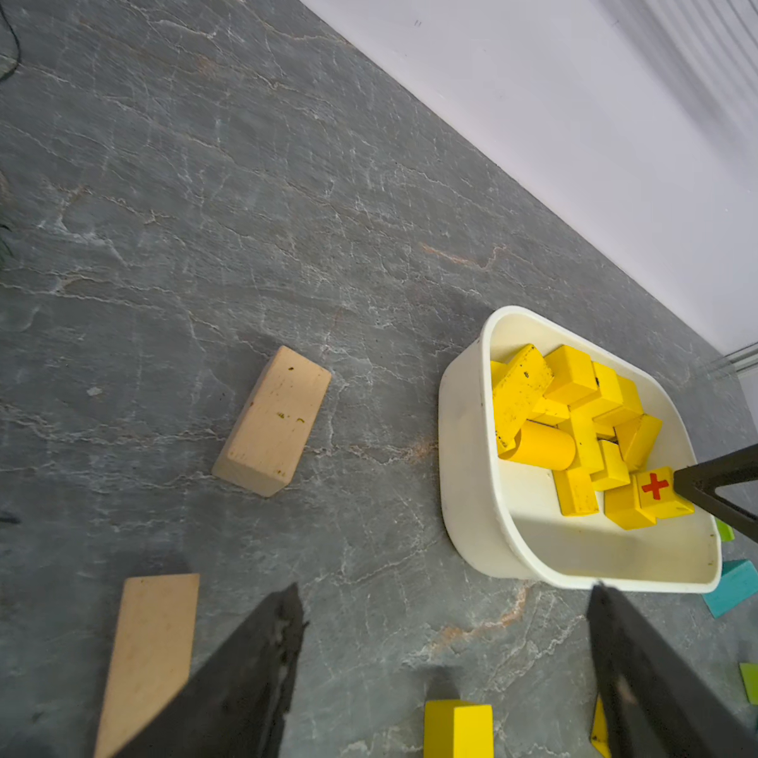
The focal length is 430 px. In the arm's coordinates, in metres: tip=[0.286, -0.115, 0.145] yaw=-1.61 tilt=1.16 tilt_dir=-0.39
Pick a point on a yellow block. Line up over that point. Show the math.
Yellow block: at (457, 719)
Going straight down, the gripper lands at: (246, 638)
Offset right in the image ≈ 0.094 m
Offset up in the image ≈ -0.029 m
Image right, in the arm's axes = (cos(yaw), sin(yaw)) = (cos(-1.61), sin(-1.61)) = (-0.039, -0.999)
Image up, in the arm's axes = (-sin(yaw), cos(yaw)) = (0.999, -0.039)
Move = offset right × image right + offset up × image up = 0.094 × (-0.039, -0.999) + (-0.029) × (0.999, -0.039) = (-0.033, -0.093) m
Target = tip + move = (0.286, -0.115) + (-0.033, -0.093) = (0.253, -0.208) m
Distance to move = √((-0.033)² + (-0.093)²) = 0.099 m
Lined up already (within 0.02 m)? 0.099 ≥ 0.02, so no
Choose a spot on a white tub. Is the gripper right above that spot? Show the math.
White tub: at (511, 532)
Going straight down, the gripper lands at: (246, 638)
Offset right in the image ≈ 0.094 m
Offset up in the image ≈ 0.042 m
Image right, in the arm's axes = (cos(yaw), sin(yaw)) = (cos(-1.61), sin(-1.61)) = (-0.039, -0.999)
Image up, in the arm's axes = (-sin(yaw), cos(yaw)) = (0.999, -0.039)
Move = offset right × image right + offset up × image up = 0.094 × (-0.039, -0.999) + 0.042 × (0.999, -0.039) = (0.038, -0.096) m
Target = tip + move = (0.286, -0.115) + (0.038, -0.096) = (0.324, -0.211) m
Distance to move = √(0.038² + (-0.096)²) = 0.103 m
Lined up (within 0.02 m)? 0.103 ≥ 0.02, so no
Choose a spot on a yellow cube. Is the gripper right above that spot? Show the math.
Yellow cube: at (613, 477)
Going straight down, the gripper lands at: (246, 638)
Offset right in the image ≈ 0.250 m
Offset up in the image ≈ 0.110 m
Image right, in the arm's axes = (cos(yaw), sin(yaw)) = (cos(-1.61), sin(-1.61)) = (-0.039, -0.999)
Image up, in the arm's axes = (-sin(yaw), cos(yaw)) = (0.999, -0.039)
Move = offset right × image right + offset up × image up = 0.250 × (-0.039, -0.999) + 0.110 × (0.999, -0.039) = (0.100, -0.254) m
Target = tip + move = (0.286, -0.115) + (0.100, -0.254) = (0.386, -0.369) m
Distance to move = √(0.100² + (-0.254)²) = 0.273 m
Lined up (within 0.02 m)? 0.273 ≥ 0.02, so no
